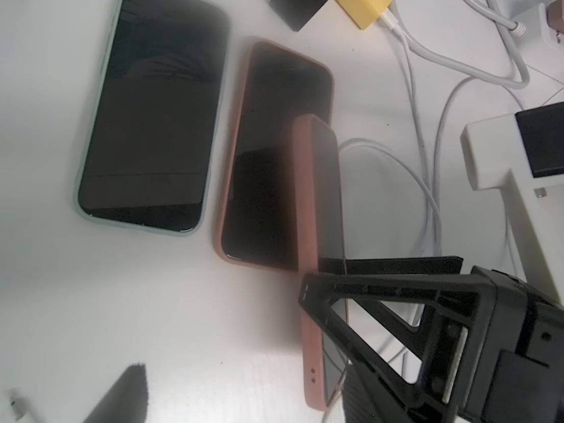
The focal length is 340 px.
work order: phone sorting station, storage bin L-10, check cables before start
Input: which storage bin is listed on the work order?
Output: bin L-10
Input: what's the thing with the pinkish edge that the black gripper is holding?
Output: it's a phone in a pinkish case.
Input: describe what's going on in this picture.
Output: a black gripper is holding a pink-cased phone on its edge above a white surface. two more phones lie flat nearby, one with a pinkish edge and one with a pale green edge. white cables, a small yellow block and some white equipment are over on the right side.
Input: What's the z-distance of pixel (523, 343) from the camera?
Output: 144mm
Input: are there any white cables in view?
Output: yes, there are
